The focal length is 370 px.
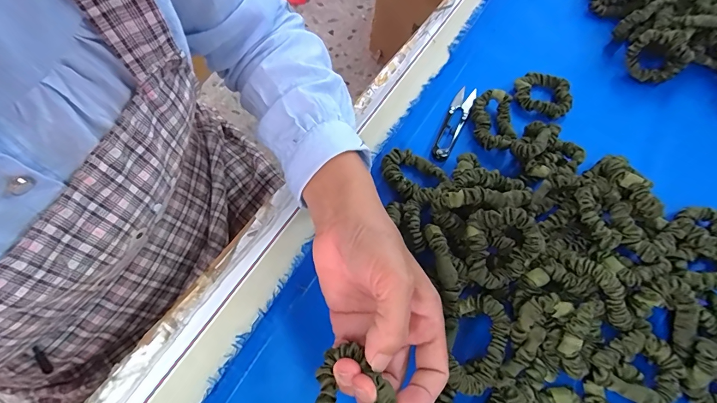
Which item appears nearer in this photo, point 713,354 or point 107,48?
point 107,48

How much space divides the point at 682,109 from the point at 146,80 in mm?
553

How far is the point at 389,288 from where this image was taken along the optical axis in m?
0.214

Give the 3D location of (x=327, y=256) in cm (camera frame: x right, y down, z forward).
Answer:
(-2.2, 3.9, 25.9)

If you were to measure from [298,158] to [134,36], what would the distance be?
0.130 meters

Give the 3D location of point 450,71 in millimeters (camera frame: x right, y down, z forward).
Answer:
(108, -152, 429)

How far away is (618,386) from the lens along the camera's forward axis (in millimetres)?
281

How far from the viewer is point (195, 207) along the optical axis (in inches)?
15.23

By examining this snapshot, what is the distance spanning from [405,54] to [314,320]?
31.8 centimetres

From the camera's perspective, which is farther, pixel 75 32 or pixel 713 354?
pixel 713 354

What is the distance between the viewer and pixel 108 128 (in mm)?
225

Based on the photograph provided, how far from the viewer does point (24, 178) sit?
0.195 metres

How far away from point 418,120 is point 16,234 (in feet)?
1.117

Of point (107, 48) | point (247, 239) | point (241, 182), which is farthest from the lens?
point (241, 182)

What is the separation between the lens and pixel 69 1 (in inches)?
7.30

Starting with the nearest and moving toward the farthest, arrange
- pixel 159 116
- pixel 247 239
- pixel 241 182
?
pixel 159 116 < pixel 247 239 < pixel 241 182

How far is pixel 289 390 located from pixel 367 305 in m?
0.104

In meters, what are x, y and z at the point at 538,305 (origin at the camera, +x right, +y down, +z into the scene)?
(0.142, 0.082, 0.289)

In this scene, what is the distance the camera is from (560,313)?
11.46 inches

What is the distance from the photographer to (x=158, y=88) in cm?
24.3

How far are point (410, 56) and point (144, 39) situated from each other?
0.969ft

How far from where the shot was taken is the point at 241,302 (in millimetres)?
305
